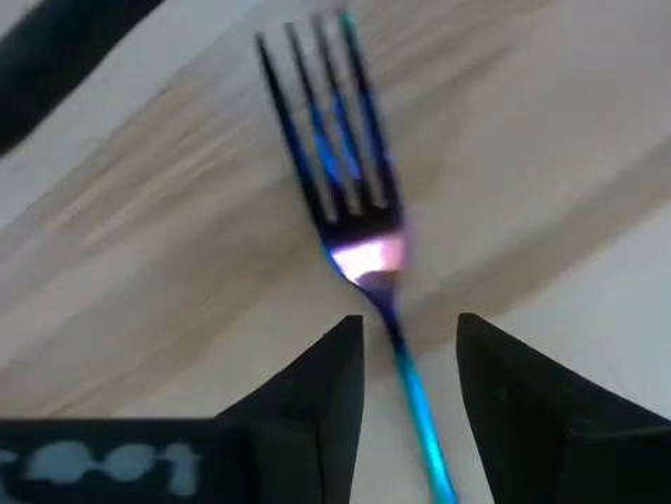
### does the camera sit more than 30 cm from the spot at (400,123)
No

### Checking: how far is the spot at (536,136) from my camera right now, in centimetres? Reply in plain English.
12.2 cm, roughly.

### How far is the spot at (545,480) from where the picture was taken, in centimetres? Reply in plain English.
Roughly 6.2 cm from the viewpoint.

### 5 cm — is the spot at (477,437) closer than that to the camera?
No

### Roughly how far is the spot at (545,480) from the spot at (477,437) in the actual scene, in centimetres? Reply in plain English.
2.8 cm or so.

### Based on this photo, what's the distance between the spot at (464,342) and the spot at (467,144), in centimetres? Reply in plain English.
About 5.6 cm apart.

